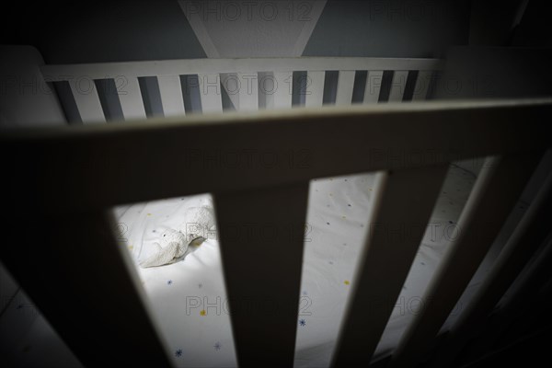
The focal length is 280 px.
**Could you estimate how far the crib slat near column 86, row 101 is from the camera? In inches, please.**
30.7 inches

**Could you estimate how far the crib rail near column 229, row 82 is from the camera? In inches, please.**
36.8 inches

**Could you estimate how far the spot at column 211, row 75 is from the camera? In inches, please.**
34.2 inches

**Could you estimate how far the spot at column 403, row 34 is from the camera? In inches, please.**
42.3 inches

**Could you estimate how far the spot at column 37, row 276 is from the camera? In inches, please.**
10.6 inches

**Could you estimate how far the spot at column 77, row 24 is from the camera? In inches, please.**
29.8 inches

